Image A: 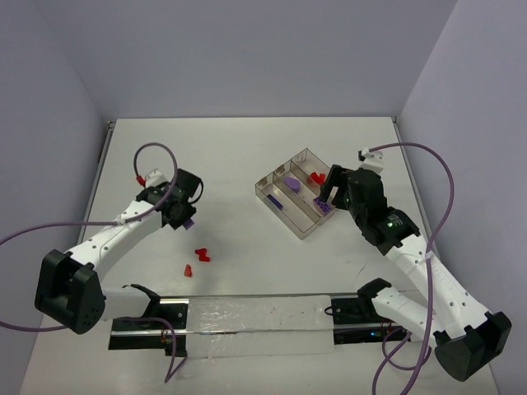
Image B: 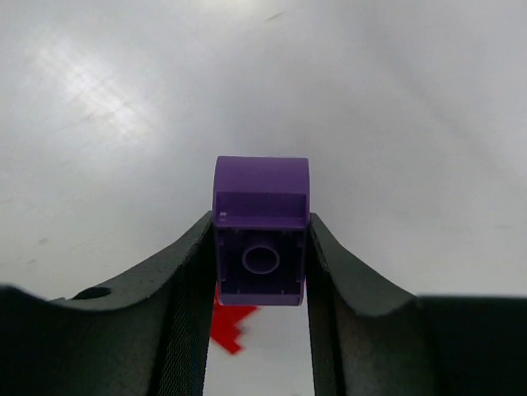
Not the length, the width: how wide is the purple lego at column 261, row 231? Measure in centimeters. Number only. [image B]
2.9

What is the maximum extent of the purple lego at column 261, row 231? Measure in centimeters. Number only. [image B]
5.2

